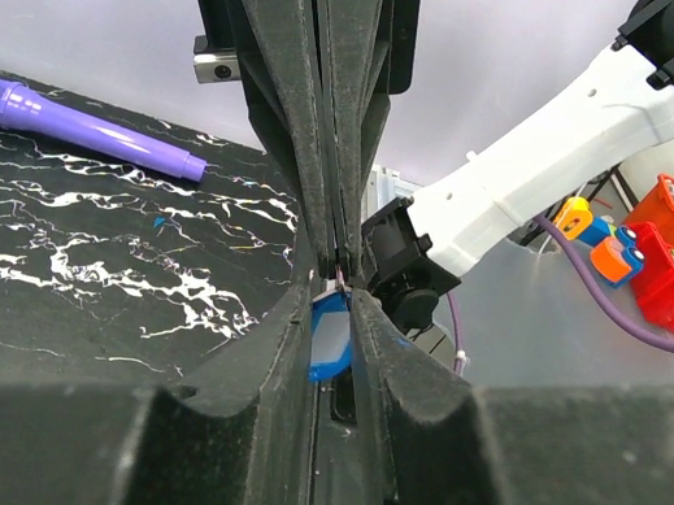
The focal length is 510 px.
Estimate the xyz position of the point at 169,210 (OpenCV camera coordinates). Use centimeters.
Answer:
(-17.5, -4.4, 53.0)

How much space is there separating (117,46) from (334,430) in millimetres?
488

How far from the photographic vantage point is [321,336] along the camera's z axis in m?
0.160

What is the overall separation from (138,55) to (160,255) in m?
0.263

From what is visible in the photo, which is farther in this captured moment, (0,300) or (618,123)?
(0,300)

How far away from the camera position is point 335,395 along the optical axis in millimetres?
450

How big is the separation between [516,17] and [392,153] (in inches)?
9.06

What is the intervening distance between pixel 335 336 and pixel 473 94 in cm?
55.5

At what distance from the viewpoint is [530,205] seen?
0.368 meters

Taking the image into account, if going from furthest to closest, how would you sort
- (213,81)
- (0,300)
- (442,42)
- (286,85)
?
(442,42) > (0,300) > (213,81) > (286,85)

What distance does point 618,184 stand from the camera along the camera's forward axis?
2.851m

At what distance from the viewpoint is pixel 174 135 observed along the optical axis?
24.24 inches

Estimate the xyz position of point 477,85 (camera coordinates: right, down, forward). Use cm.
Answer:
(17.5, -20.9, 62.7)

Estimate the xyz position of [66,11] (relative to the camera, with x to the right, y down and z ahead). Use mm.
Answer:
(-303, -270, 555)

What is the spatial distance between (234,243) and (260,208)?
0.068 metres

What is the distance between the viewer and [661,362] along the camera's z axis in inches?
26.16

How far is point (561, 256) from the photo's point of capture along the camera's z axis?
75.3 cm

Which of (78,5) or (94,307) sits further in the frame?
(78,5)

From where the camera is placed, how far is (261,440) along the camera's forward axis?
7.0 cm

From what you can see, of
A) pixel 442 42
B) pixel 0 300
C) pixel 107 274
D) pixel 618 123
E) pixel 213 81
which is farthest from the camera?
pixel 442 42

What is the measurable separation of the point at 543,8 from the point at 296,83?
54.3 centimetres

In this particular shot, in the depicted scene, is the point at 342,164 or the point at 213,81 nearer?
the point at 342,164

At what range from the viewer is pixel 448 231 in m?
0.381
